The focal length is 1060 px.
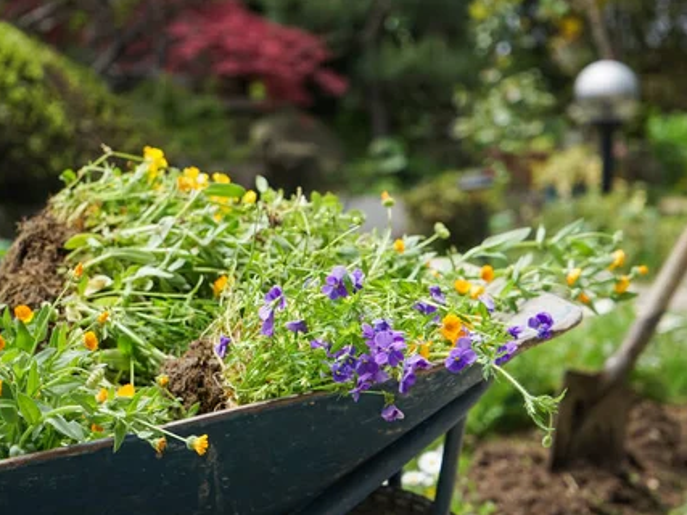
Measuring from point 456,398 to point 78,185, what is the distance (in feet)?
2.58

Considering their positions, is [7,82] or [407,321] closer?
[407,321]

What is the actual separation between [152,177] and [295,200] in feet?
0.90

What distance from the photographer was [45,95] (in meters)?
4.99

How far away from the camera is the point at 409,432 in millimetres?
1610

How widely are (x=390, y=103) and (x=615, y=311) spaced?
7.81 metres

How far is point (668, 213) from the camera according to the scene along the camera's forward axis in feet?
29.8

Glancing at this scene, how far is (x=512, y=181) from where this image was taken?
956 centimetres

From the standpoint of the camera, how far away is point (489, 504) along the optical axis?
9.01 ft

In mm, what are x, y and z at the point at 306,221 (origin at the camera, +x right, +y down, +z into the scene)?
(-61, -59, 1739)

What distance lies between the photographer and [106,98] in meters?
5.64

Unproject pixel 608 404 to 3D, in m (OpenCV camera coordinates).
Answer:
(0.75, 0.42, 3.02)

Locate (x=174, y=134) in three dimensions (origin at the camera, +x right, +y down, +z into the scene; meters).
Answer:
(-1.24, -0.90, 7.80)

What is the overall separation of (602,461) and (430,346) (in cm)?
169

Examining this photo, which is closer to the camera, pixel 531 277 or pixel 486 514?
pixel 531 277

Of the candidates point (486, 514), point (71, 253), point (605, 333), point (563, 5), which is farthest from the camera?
point (563, 5)

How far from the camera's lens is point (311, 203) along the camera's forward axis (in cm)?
184

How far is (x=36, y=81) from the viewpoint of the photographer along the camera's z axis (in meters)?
4.99

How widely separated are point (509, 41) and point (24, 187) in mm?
7698

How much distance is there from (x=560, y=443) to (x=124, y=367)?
5.59ft

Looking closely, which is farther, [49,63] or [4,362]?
[49,63]

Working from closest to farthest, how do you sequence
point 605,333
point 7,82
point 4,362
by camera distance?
point 4,362 → point 605,333 → point 7,82

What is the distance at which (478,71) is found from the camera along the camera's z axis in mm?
11358
